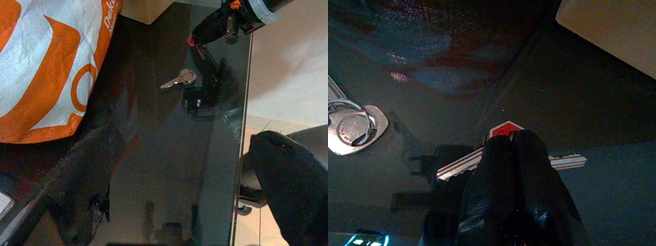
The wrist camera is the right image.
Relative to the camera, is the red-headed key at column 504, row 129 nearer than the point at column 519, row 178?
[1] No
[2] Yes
[1] No
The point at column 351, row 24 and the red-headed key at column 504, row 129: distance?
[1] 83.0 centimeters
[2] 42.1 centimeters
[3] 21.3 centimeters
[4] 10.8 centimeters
[4] 10.8 centimeters
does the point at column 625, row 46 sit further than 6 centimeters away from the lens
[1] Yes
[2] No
[1] Yes
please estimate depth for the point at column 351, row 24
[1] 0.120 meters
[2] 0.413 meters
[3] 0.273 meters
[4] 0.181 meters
[1] 0.120 meters
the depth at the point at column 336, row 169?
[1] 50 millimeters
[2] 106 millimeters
[2] 106 millimeters
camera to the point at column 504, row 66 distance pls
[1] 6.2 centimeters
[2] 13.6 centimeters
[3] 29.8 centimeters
[2] 13.6 centimeters
